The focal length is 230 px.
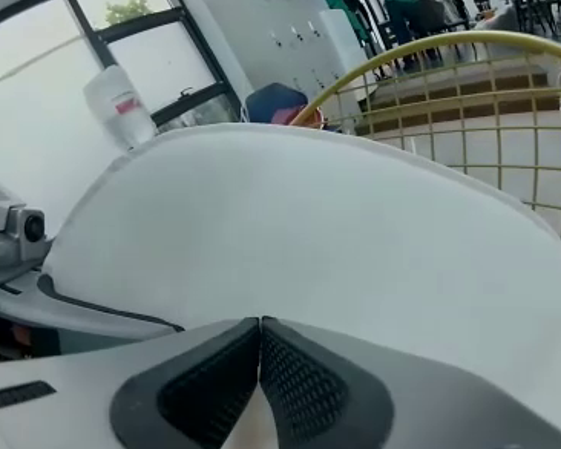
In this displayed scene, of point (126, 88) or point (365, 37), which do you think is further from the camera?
point (365, 37)

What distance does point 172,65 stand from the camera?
62.78 inches

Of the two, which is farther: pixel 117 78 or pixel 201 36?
pixel 201 36

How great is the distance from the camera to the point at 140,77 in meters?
1.447

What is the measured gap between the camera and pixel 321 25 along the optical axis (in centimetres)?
172.2

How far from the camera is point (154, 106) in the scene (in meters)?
1.575

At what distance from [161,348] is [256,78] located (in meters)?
2.091

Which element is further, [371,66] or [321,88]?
[321,88]

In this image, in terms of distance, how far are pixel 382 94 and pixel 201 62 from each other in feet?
6.329

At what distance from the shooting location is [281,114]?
134.6 cm

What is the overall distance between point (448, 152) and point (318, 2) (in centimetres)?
186.8

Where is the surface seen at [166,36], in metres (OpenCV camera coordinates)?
(-0.977, -1.632, 1.494)

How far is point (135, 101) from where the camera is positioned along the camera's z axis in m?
1.004

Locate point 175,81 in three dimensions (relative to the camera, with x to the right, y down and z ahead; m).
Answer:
(-0.891, -1.215, 1.646)

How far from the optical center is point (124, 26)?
1239 millimetres

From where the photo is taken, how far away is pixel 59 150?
119.0 centimetres

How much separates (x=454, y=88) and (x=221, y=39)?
209.8 centimetres
